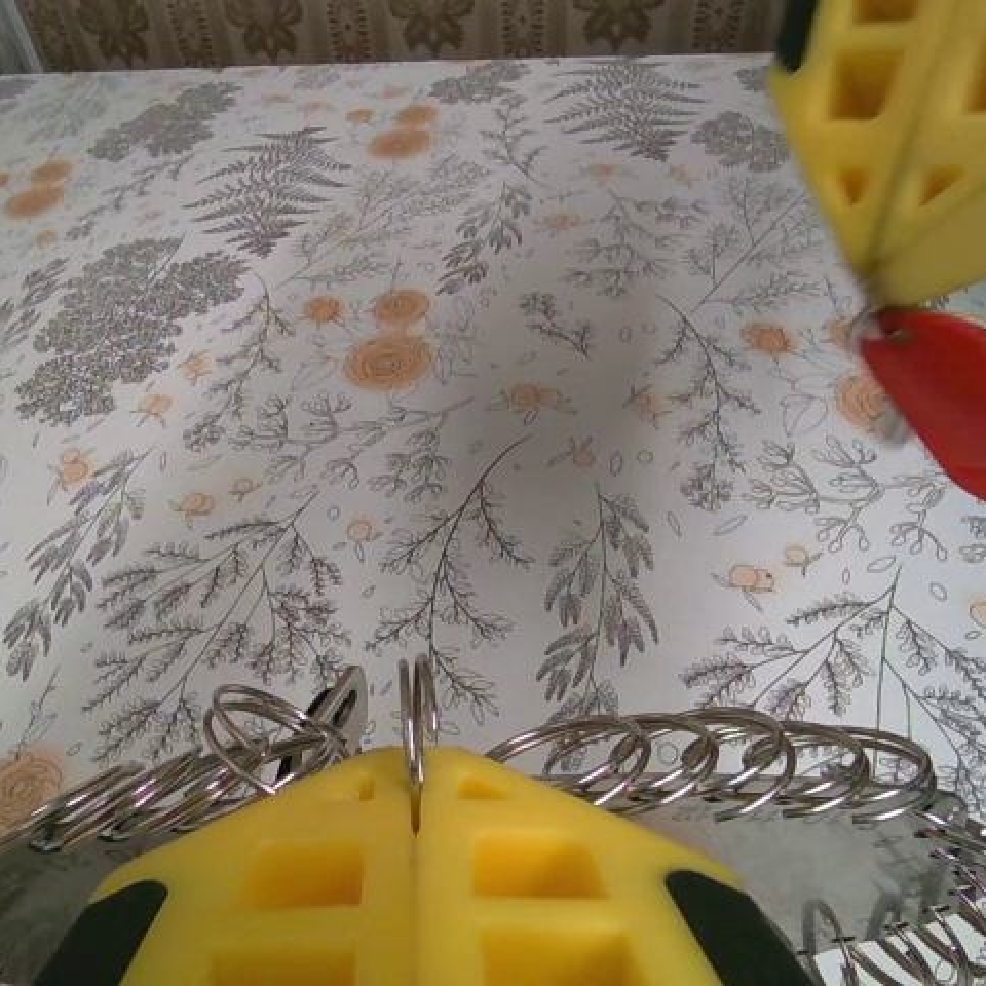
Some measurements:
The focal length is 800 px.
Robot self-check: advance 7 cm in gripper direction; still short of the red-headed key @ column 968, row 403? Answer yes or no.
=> no
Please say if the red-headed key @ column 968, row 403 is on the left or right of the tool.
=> Should be right.
